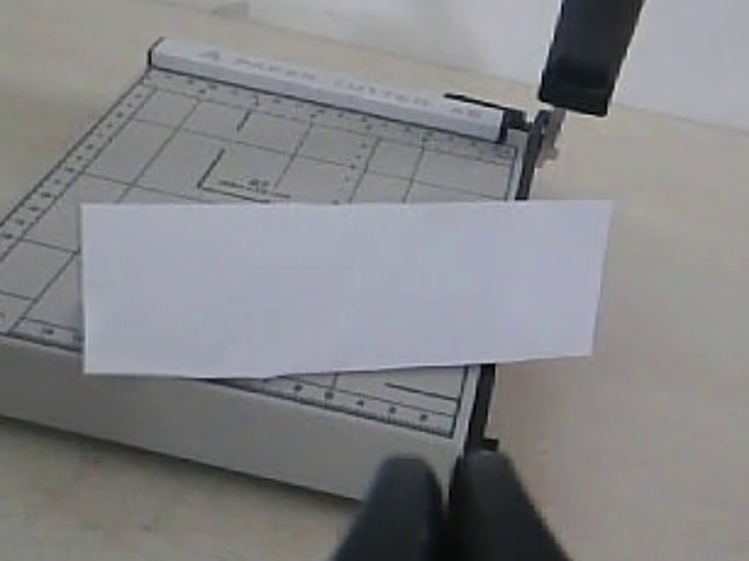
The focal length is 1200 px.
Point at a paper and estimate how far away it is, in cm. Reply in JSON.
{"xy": [208, 293], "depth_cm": 40.3}
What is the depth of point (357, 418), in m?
0.365
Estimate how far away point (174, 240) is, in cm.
42.4
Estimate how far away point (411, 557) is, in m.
0.094
